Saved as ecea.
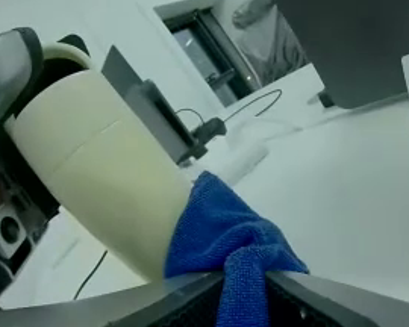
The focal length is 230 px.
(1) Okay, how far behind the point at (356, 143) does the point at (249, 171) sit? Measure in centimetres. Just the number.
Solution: 13.4
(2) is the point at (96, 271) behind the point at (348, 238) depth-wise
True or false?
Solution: True.
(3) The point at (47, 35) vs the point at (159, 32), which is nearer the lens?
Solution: point at (47, 35)
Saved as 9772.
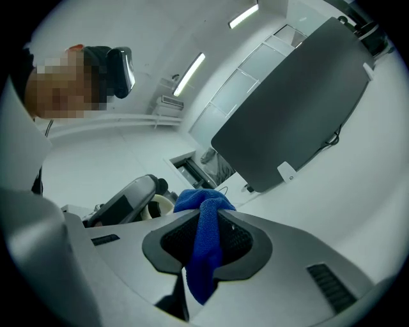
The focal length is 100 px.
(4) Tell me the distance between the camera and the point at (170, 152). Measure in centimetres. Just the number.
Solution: 224.2
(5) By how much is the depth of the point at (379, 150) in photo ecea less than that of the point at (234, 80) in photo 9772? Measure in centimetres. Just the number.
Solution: 181.0
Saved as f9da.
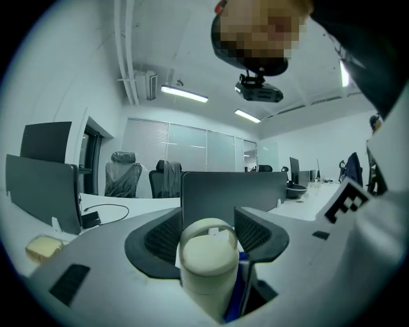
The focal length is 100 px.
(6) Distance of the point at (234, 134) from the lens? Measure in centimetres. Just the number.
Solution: 352.8
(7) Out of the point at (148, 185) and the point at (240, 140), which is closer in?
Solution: point at (148, 185)
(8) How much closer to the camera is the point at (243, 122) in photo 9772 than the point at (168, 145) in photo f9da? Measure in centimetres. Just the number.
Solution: 223.2
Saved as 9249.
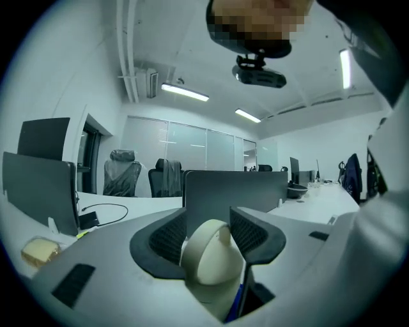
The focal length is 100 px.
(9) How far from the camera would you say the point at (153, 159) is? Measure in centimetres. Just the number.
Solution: 226.2
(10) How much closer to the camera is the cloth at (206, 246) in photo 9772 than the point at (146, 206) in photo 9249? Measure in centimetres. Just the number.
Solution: 49.8
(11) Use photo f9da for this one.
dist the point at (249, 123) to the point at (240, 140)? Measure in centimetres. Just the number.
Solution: 117.0
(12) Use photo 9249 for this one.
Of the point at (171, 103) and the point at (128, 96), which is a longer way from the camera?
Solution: point at (171, 103)
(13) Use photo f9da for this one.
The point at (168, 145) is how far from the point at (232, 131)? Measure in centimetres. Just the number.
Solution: 237.7
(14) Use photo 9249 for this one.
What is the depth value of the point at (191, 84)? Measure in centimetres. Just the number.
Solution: 245.4
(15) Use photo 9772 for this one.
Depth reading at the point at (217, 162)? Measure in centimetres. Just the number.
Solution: 144.5
